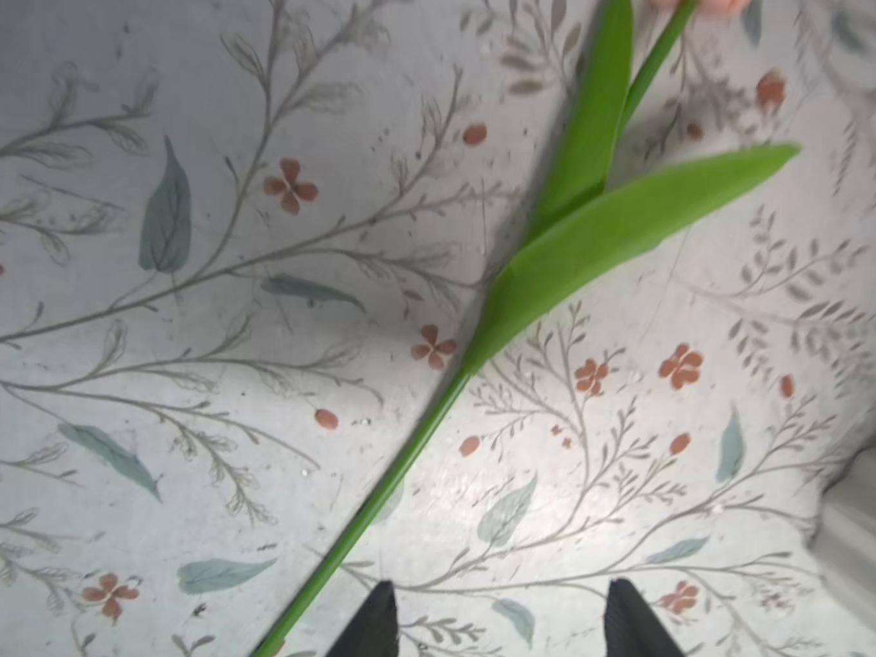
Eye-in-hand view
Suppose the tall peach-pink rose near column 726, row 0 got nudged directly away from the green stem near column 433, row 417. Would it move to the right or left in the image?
Right.
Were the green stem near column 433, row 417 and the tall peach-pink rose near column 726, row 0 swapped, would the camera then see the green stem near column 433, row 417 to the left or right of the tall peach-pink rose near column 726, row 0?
Right.
